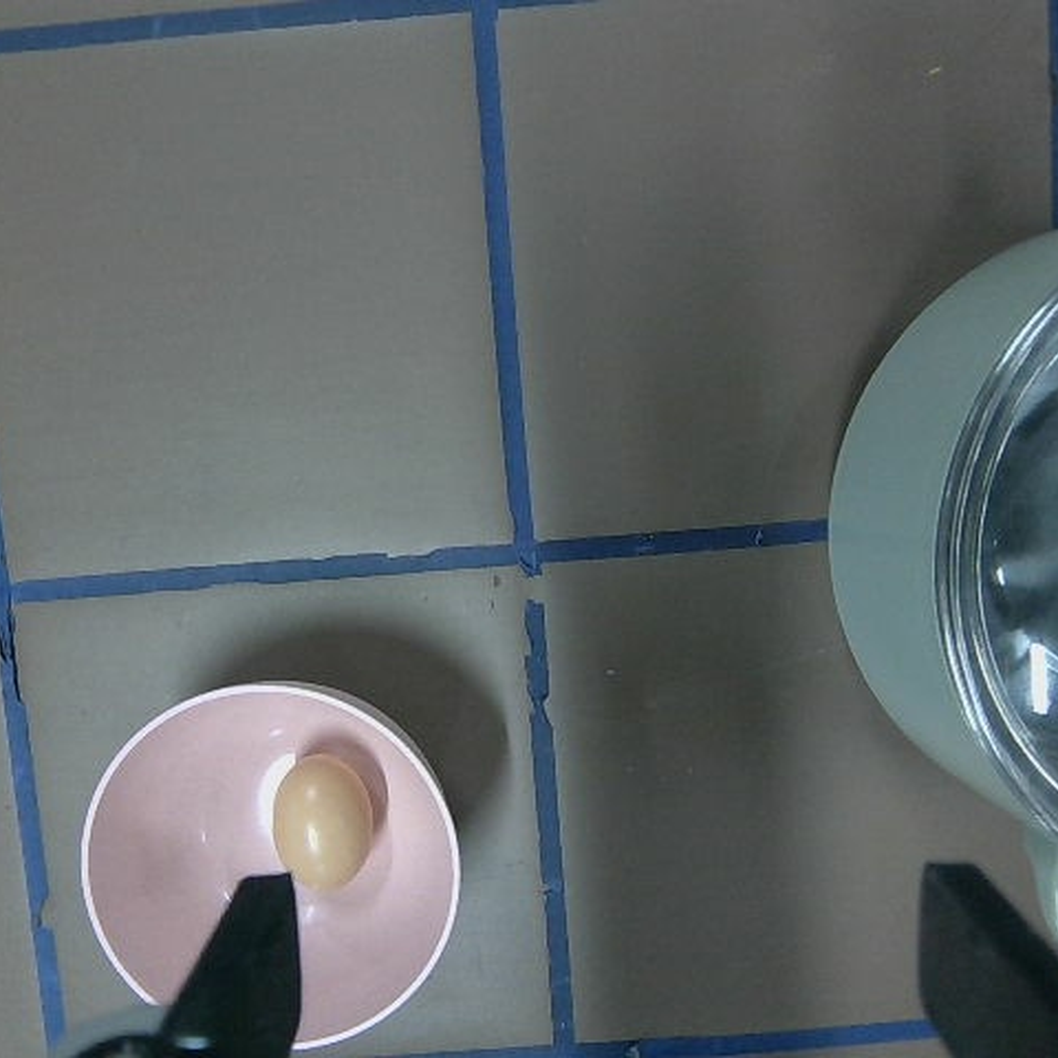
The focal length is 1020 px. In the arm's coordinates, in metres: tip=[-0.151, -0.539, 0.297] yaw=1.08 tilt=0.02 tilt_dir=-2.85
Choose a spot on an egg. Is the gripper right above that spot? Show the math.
Egg: pixel (322, 823)
Going straight down, the gripper lands at: (561, 601)
Gap right in the picture ~ -0.102 m
Gap up in the picture ~ -0.087 m
Picture right, in the arm's axes = (cos(yaw), sin(yaw)) = (cos(1.08), sin(1.08)) = (0.471, 0.882)
Picture up, in the arm's axes = (-sin(yaw), cos(yaw)) = (-0.882, 0.471)
Move = gap right * picture right + gap up * picture up = -0.102 * (0.471, 0.882) + (-0.087) * (-0.882, 0.471) = (0.029, -0.131) m
Goal = tip + move = (-0.151, -0.539) + (0.029, -0.131) = (-0.122, -0.670) m
Distance to move = sqrt(0.029**2 + (-0.131)**2) = 0.134 m
Lined up (within 0.02 m)? 0.134 >= 0.02, so no
